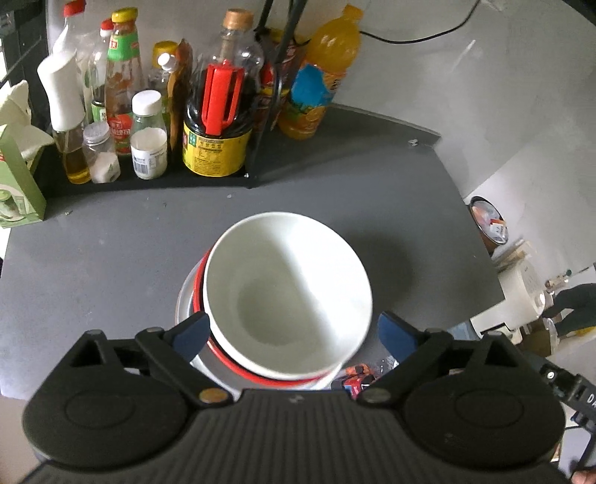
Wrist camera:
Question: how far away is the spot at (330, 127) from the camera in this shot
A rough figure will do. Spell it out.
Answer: Twenty-three inches

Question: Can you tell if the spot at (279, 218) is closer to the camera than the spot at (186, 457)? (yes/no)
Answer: No

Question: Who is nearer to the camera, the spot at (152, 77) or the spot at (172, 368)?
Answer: The spot at (172, 368)

